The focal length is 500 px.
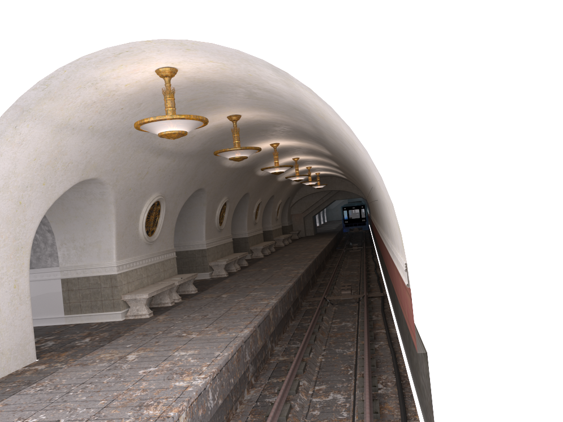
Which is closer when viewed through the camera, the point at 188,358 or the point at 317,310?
the point at 188,358

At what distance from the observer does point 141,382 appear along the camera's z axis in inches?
242

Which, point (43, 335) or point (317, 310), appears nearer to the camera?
point (43, 335)

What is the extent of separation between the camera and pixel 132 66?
651 cm

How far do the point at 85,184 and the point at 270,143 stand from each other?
22.1 feet

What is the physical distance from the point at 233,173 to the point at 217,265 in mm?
3100

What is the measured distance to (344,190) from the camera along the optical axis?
34671 mm

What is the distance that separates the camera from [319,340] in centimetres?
1135

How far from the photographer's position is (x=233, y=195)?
18.9 meters

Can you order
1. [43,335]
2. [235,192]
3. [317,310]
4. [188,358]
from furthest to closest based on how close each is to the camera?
[235,192] → [317,310] → [43,335] → [188,358]

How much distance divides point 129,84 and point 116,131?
5.04 ft

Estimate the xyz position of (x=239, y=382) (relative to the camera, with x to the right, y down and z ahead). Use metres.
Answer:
(-0.67, 2.70, 7.89)

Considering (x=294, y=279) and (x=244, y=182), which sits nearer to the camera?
(x=294, y=279)

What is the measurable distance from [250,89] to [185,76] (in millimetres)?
1097

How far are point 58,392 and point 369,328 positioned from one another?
7.43 m

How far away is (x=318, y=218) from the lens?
5752 cm

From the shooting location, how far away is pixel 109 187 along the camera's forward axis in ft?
31.7

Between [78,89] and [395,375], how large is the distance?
21.3 ft

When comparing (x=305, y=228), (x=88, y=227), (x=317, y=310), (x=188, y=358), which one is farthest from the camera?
(x=305, y=228)

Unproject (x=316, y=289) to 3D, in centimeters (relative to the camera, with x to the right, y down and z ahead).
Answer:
(128, 286, 1836)

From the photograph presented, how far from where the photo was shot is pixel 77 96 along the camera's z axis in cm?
674

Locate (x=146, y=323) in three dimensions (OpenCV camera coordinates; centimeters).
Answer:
(-265, 221, 987)

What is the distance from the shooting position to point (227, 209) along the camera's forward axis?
726 inches
